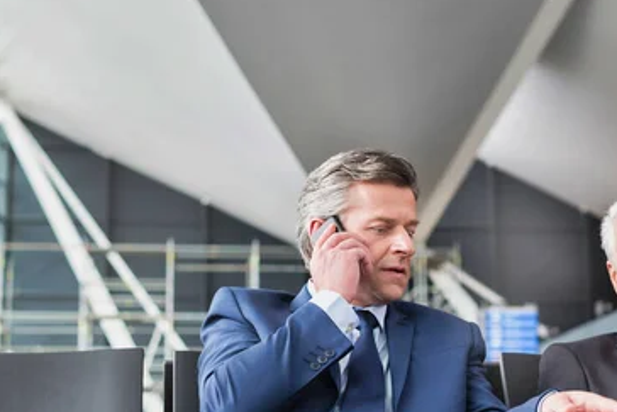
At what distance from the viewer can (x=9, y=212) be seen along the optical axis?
20.9 m

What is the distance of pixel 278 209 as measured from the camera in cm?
1803

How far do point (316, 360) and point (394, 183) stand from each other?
0.46m

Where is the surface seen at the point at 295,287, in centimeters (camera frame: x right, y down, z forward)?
(-22, 139, 2170)

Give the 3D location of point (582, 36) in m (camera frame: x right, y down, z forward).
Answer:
(3.14, -1.94, 14.57)

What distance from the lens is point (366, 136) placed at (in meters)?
12.8

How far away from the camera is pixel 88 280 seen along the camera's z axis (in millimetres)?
18888

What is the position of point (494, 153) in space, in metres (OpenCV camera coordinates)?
(3.20, -0.91, 21.91)

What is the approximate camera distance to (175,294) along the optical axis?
20899 millimetres

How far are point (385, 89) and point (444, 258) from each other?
8.86 metres

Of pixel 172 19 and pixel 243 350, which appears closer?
pixel 243 350

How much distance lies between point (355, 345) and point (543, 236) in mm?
20397

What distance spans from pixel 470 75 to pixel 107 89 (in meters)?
6.26

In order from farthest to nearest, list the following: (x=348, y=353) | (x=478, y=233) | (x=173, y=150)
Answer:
(x=478, y=233)
(x=173, y=150)
(x=348, y=353)

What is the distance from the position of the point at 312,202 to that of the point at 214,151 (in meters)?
13.8

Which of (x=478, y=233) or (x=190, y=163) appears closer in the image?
(x=190, y=163)

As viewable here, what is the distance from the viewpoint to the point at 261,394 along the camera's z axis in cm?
237

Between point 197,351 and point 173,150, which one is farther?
point 173,150

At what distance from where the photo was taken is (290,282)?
21.5 m

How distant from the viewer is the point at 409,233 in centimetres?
265

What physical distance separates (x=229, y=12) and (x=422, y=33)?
67.5 inches

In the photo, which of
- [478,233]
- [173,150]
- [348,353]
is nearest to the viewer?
[348,353]

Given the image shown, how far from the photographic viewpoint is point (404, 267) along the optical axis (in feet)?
8.57
